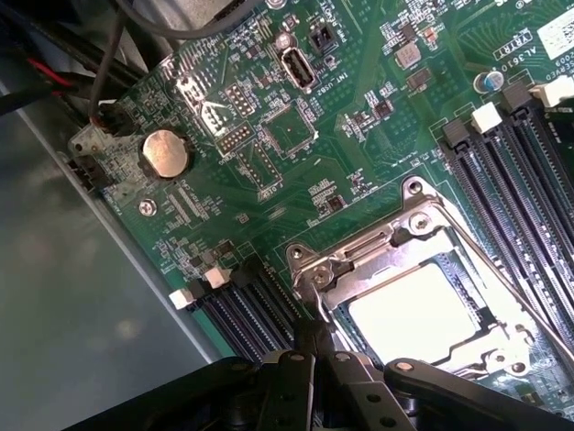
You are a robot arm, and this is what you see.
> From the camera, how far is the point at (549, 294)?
5.7 in
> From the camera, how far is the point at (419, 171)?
5.6 in
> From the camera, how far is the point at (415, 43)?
5.1 in
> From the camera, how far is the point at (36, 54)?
6.5 in
